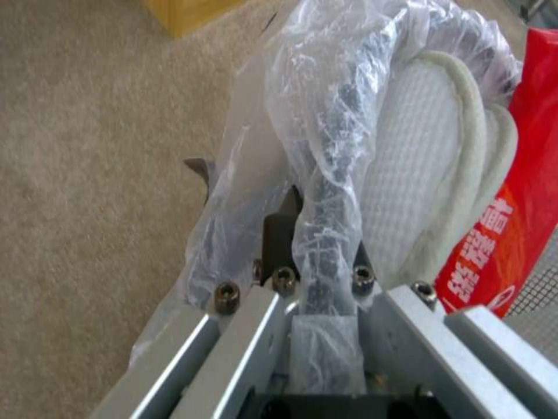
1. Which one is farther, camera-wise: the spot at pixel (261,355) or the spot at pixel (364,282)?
The spot at pixel (364,282)
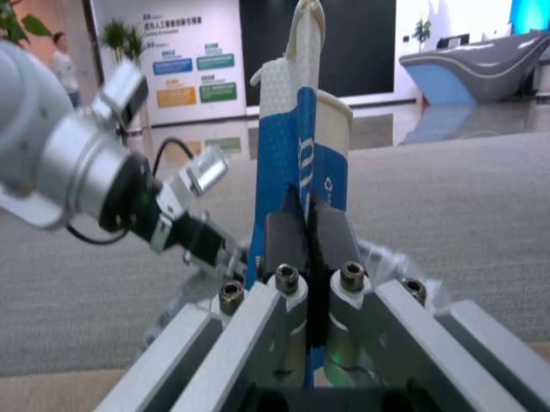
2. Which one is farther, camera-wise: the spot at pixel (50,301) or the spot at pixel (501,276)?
The spot at pixel (50,301)
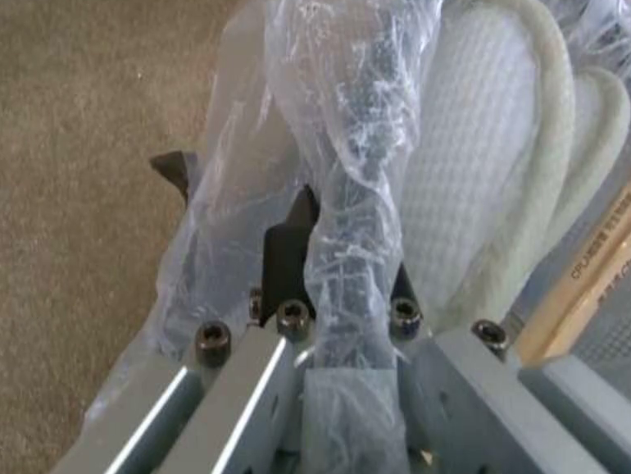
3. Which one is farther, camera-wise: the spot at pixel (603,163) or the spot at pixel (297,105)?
The spot at pixel (603,163)
